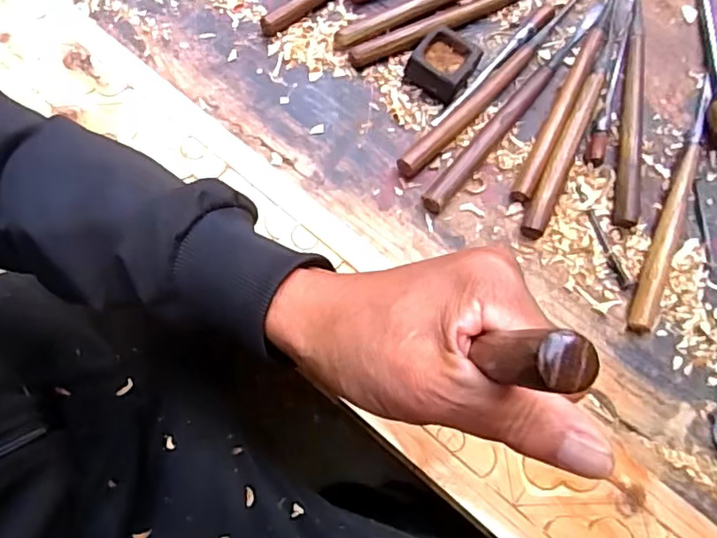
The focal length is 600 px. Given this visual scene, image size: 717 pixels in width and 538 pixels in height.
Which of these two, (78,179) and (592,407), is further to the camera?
(592,407)

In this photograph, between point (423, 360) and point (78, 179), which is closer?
point (423, 360)

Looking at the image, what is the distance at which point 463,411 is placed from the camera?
0.724ft

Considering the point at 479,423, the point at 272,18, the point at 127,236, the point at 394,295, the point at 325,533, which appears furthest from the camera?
the point at 272,18

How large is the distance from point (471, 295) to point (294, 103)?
0.324m

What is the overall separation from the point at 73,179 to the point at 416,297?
18.5 cm

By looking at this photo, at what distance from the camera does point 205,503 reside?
45.9 cm

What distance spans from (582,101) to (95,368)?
0.447 m

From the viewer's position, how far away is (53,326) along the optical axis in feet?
1.554

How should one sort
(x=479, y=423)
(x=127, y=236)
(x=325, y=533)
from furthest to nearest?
1. (x=325, y=533)
2. (x=127, y=236)
3. (x=479, y=423)

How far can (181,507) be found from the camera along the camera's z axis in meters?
0.453

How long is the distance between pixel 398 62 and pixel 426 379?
371mm

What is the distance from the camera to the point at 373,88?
513 millimetres

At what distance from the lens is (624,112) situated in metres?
0.525

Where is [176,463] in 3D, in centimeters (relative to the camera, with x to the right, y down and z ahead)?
(-15.0, 15.8, 48.0)

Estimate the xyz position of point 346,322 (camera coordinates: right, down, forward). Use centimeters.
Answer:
(-0.6, 2.2, 24.7)

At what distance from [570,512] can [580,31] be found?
1.281 ft

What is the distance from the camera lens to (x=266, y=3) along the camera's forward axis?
1.738ft

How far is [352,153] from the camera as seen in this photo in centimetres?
49.7

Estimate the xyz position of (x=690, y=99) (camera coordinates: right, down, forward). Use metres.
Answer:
(0.273, -0.143, 0.539)

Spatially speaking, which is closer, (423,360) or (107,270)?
(423,360)

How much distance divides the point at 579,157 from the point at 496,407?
34.5 centimetres

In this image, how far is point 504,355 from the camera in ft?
0.727
